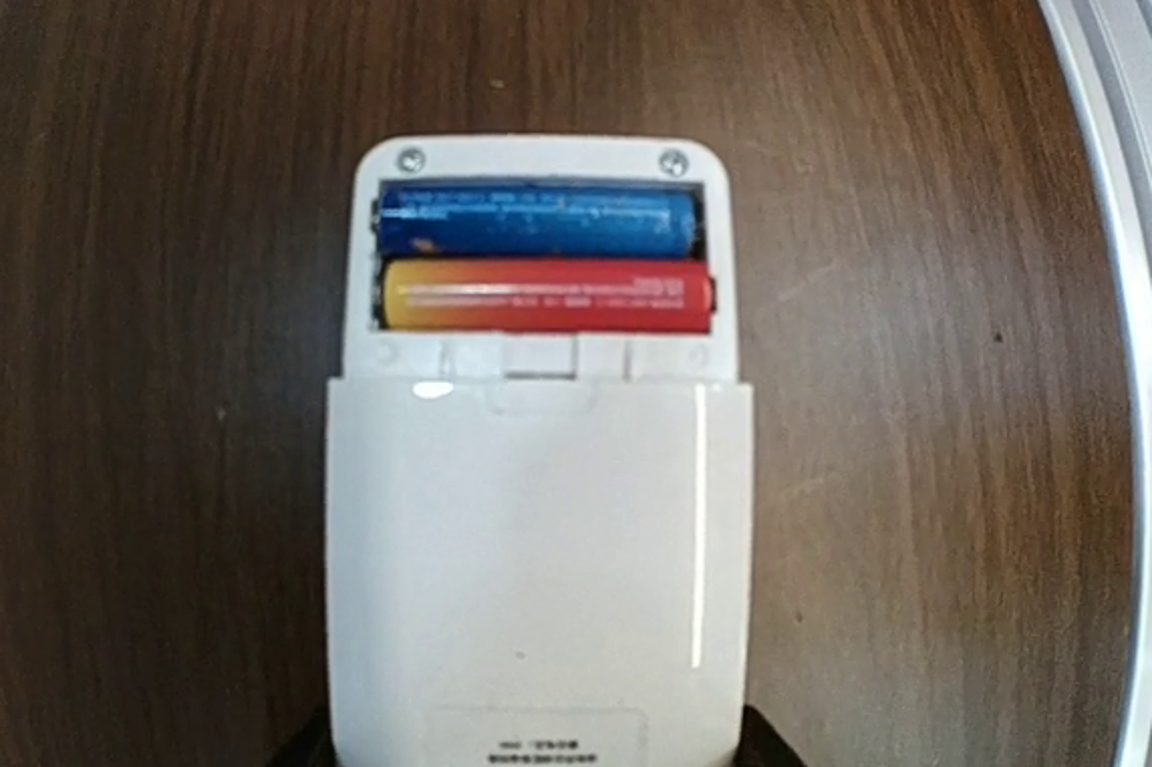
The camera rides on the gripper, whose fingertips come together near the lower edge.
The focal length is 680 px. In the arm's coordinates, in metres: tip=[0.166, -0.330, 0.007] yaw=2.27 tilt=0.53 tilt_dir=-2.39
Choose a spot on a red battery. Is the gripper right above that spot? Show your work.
Red battery: at (429, 294)
Spot straight below the gripper: (533, 746)
Error right in the image ≈ -0.013 m
Error up in the image ≈ 0.063 m
Image right, in the arm's axes = (cos(yaw), sin(yaw)) = (cos(2.27), sin(2.27)) = (-0.644, 0.765)
Image up, in the arm's axes = (-sin(yaw), cos(yaw)) = (-0.765, -0.644)
Move = error right · image right + error up · image up = -0.013 · (-0.644, 0.765) + 0.063 · (-0.765, -0.644) = (-0.040, -0.051) m
Target = tip + move = (0.166, -0.330) + (-0.040, -0.051) = (0.126, -0.381) m
Distance to move = √((-0.040)² + (-0.051)²) = 0.065 m
Lined up (within 0.02 m)? 0.065 ≥ 0.02, so no
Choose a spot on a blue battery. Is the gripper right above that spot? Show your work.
Blue battery: at (478, 218)
Spot straight below the gripper: (533, 746)
Error right in the image ≈ -0.007 m
Error up in the image ≈ 0.074 m
Image right, in the arm's axes = (cos(yaw), sin(yaw)) = (cos(2.27), sin(2.27)) = (-0.644, 0.765)
Image up, in the arm's axes = (-sin(yaw), cos(yaw)) = (-0.765, -0.644)
Move = error right · image right + error up · image up = -0.007 · (-0.644, 0.765) + 0.074 · (-0.765, -0.644) = (-0.052, -0.053) m
Target = tip + move = (0.166, -0.330) + (-0.052, -0.053) = (0.114, -0.383) m
Distance to move = √((-0.052)² + (-0.053)²) = 0.074 m
Lined up (within 0.02 m)? 0.074 ≥ 0.02, so no
